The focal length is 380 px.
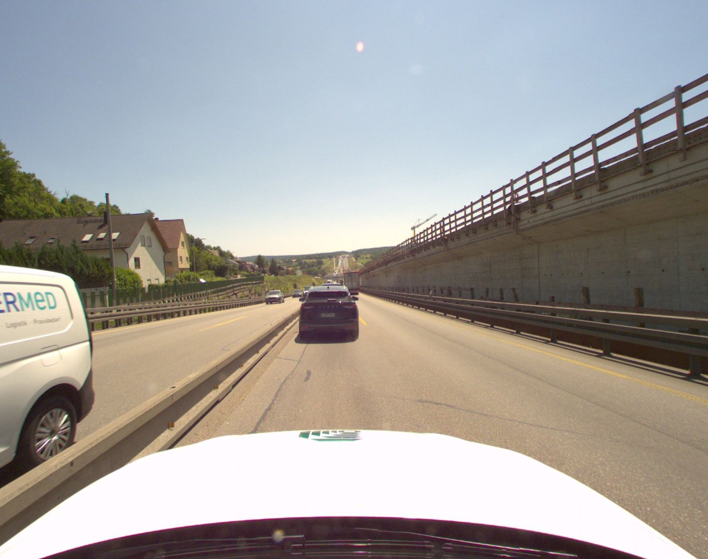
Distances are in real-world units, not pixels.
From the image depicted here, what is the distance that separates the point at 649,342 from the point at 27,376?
29.4 feet

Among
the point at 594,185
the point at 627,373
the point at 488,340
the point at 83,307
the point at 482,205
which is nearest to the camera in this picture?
the point at 83,307

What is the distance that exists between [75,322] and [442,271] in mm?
30677

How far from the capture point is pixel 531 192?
16011 mm

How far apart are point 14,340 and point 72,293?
85 centimetres

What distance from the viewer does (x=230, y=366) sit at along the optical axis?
20.6 ft

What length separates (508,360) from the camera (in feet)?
25.6

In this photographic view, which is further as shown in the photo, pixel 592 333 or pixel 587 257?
pixel 587 257

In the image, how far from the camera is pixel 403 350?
910 cm

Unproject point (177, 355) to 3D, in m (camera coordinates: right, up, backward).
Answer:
(-4.24, -1.79, -8.69)

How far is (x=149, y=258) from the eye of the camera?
154ft

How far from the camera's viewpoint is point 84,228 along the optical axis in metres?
43.1

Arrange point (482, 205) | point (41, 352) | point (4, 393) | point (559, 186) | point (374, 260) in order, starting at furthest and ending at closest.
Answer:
point (374, 260), point (482, 205), point (559, 186), point (41, 352), point (4, 393)

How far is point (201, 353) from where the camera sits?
9.01 meters

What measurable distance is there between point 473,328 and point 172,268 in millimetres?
52682

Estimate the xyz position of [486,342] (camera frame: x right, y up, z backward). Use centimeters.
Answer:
(345, -165, -1035)

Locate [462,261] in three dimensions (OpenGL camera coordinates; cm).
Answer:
(755, 122, -2755)

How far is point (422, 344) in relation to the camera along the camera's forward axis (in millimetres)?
10005

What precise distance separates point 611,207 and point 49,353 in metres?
14.0

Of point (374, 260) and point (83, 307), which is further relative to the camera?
point (374, 260)

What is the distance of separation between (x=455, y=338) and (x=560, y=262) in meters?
7.92

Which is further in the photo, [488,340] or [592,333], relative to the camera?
[488,340]

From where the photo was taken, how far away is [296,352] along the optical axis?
8942 millimetres
